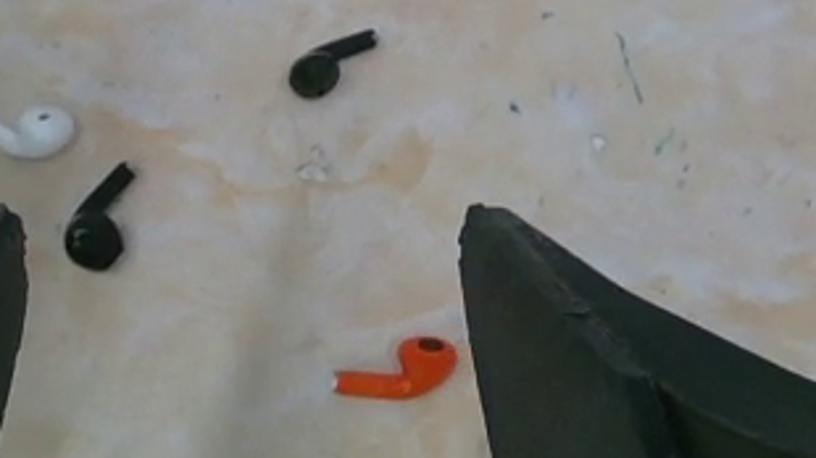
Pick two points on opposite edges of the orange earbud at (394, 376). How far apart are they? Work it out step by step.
Physical span ≈ 2.8 cm
Endpoints: (357, 396), (453, 347)
Span in the image = √((453 − 357)² + (396 − 347)²) = 108 px
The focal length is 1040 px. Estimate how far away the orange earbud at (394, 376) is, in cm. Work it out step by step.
Depth = focal length × physical span ÷ span in the image = 1040 × 2.8 ÷ 108 = 27.0 cm
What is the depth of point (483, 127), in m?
0.305
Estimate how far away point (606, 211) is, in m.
0.292
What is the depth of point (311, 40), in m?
0.319
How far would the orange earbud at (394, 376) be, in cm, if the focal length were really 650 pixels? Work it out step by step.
Depth = focal length × physical span ÷ span in the image = 650 × 2.8 ÷ 108 = 16.9 cm
